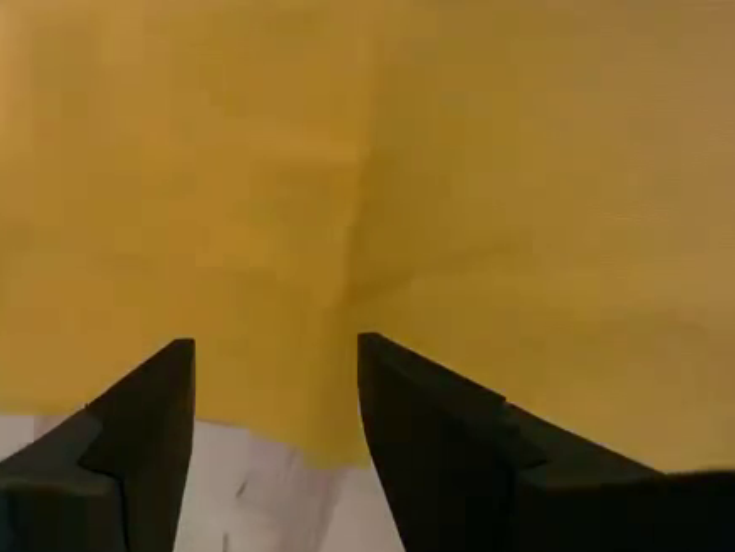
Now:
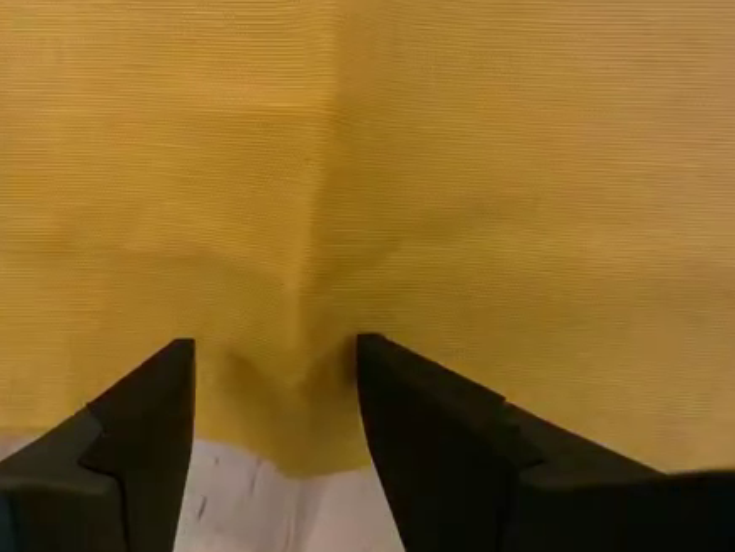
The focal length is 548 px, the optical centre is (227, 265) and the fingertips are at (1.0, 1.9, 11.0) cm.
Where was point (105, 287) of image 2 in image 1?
[178, 293]
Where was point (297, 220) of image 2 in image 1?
[335, 246]
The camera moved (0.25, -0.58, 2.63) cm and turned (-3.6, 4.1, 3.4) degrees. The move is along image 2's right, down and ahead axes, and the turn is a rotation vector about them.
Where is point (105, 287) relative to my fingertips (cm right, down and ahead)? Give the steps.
Match in image 1: (178, 293)
Lens distortion: small
Corrected for the turn = (178, 293) rotated by (3.6, -4.1, -3.4) degrees = (139, 263)
Parallax in x = 139 − 105 = 34 px
Pixels from centre = 139 − 227 = -88 px
Depth = (focal length × move right − pixels from centre × move ahead) ÷ parallax = (548 × 0.25 − (-88) × 2.63) ÷ 34 = (137 − (-231.44)) ÷ 34 = 368.44 ÷ 34 = 10.8 cm
Right of the camera = (x − centre x) × depth ÷ focal length = (105 − 227) × 10.8 ÷ 548 = -2.4 cm
Down from the camera = (y − centre y) × depth ÷ focal length = (287 − 265) × 10.8 ÷ 548 = 0.4 cm
From the fingertips = (right, down, depth) − fingertips = (-2.4, 0.4, 10.8) − (1.0, 1.9, 11.0) = (-3.4, -1.5, -0.2) cm
Between the fingers? maybe
